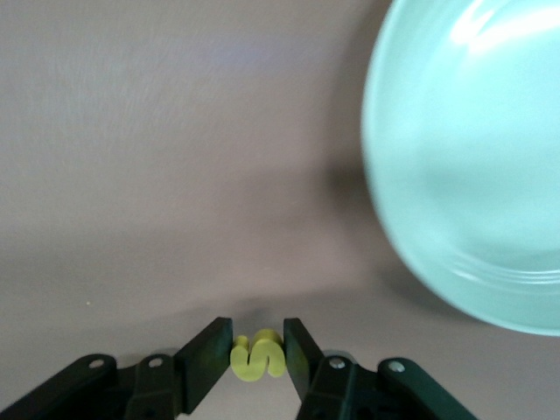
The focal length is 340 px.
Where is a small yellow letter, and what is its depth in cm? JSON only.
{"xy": [248, 363], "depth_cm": 14.5}
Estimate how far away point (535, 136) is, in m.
0.156
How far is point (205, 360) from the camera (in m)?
0.122
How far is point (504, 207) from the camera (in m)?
0.163
